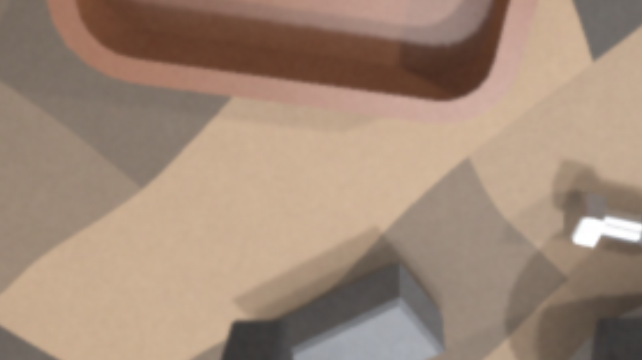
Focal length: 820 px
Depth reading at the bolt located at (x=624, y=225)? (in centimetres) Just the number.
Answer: 19.7
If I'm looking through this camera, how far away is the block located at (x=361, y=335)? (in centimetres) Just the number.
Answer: 21.3
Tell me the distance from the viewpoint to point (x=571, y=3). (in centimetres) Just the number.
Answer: 17.7
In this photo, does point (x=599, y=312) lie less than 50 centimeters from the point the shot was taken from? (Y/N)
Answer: Y
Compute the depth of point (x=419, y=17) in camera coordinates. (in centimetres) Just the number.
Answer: 17.9
